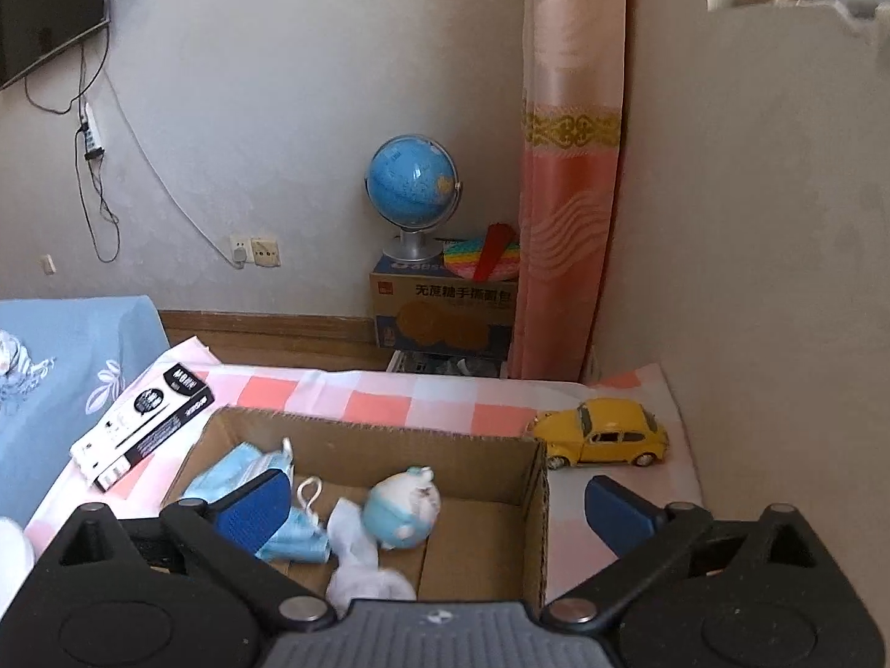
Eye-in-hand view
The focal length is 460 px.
At a constant speed, which of the yellow toy car @ column 607, row 430 or the globe @ column 412, row 177 would the camera reach later if heading straight for it?
the globe
Sliding the yellow toy car @ column 607, row 430 straight sideways in the image until it meets the globe @ column 412, row 177, which direction would it travel: left or right?
left
To shift a digital zoom from framing the yellow toy car @ column 607, row 430 to framing the globe @ column 412, row 177, which horizontal direction must the view pan in the image, left or right?
left
Discarding the one that sits higher in the picture, which of the yellow toy car @ column 607, row 430 or the globe @ column 412, row 177 is kept?
the yellow toy car
